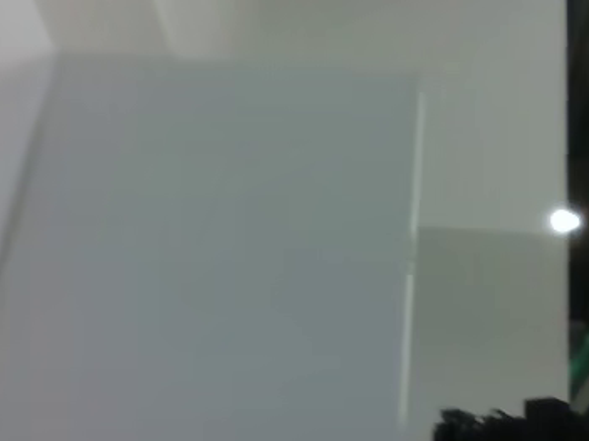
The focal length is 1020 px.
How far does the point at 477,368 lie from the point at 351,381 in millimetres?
1125

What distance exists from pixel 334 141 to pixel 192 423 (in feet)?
1.032

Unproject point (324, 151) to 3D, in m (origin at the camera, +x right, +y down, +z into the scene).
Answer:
(0.030, -0.069, 1.019)

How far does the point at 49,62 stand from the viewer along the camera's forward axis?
3.535ft

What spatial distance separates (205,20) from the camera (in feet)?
6.625

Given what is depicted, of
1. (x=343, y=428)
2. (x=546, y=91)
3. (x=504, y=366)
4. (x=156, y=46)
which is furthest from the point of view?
(x=546, y=91)

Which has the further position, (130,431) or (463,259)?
(463,259)

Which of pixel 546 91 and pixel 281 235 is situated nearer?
pixel 281 235

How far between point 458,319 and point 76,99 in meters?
1.160

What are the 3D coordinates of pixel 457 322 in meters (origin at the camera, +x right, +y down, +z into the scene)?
(0.326, 0.205, 2.028)

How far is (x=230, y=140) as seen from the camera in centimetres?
103.1

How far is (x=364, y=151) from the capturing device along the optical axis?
101.7cm

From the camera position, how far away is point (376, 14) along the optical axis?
241.3cm

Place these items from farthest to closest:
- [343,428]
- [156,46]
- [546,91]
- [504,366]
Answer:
[546,91] > [504,366] > [156,46] > [343,428]

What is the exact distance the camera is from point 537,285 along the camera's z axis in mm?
2057

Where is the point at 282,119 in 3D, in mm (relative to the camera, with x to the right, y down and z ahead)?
(-12, -102, 1039)

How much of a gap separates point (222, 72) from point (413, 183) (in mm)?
234

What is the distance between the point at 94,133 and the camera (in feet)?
3.420

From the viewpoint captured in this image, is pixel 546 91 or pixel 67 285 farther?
pixel 546 91

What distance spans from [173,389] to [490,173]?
1404 millimetres

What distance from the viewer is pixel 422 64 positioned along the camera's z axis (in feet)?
7.674

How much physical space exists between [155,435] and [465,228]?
4.370ft

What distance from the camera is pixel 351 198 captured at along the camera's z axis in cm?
99.4
